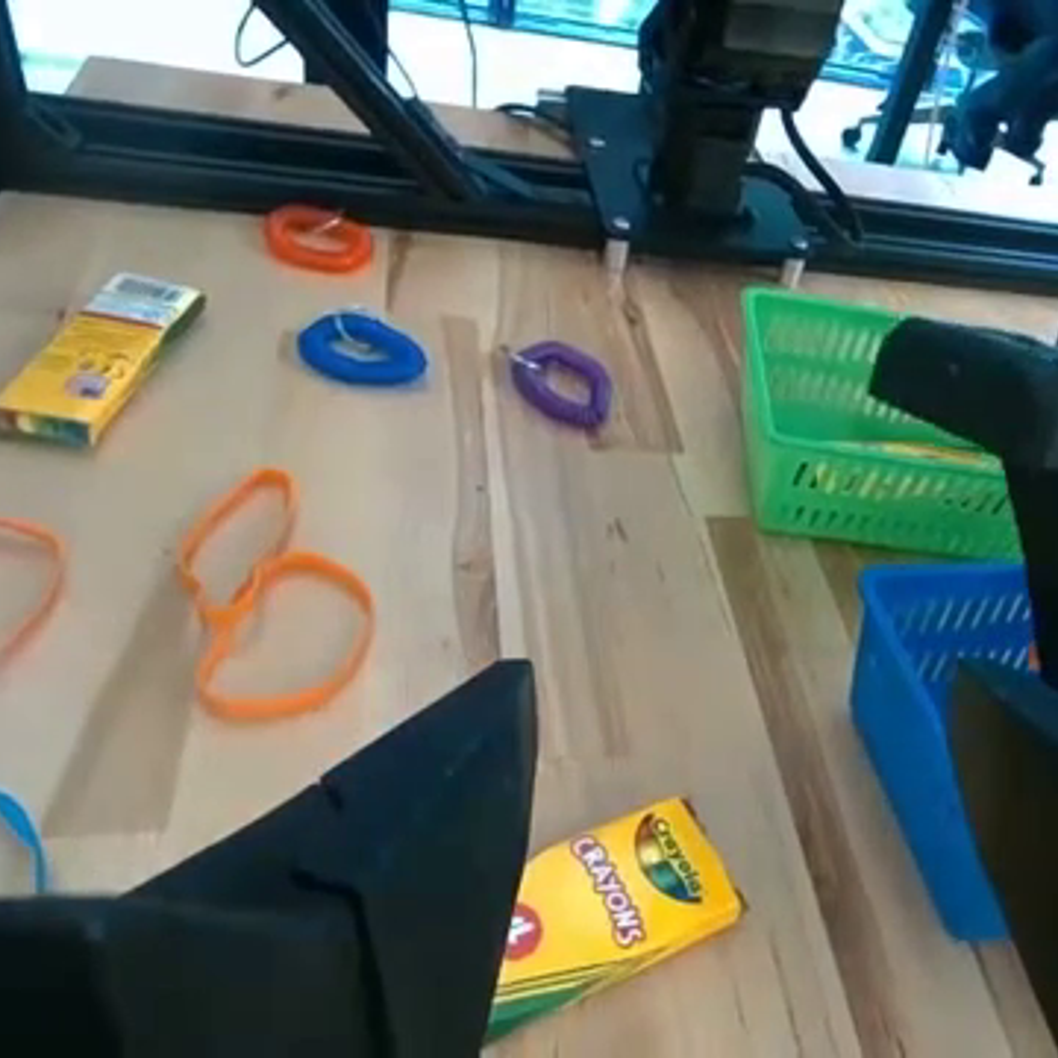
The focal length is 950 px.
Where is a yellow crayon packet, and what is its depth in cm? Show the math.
Location: (630, 894)
Endpoints: (556, 844), (619, 979)
Apparent size = √((619 - 556)² + (979 - 844)²) = 149 px
Actual size ≈ 3.9 cm
Distance from the camera = focal length × actual size / apparent size = 950 × 3.9 / 149 = 24.9 cm
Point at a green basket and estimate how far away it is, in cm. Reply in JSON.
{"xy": [844, 489], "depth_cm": 38.3}
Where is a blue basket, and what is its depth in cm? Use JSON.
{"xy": [941, 612], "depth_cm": 32.6}
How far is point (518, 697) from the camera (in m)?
0.093
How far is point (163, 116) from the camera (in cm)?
51.6
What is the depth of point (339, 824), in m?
0.066
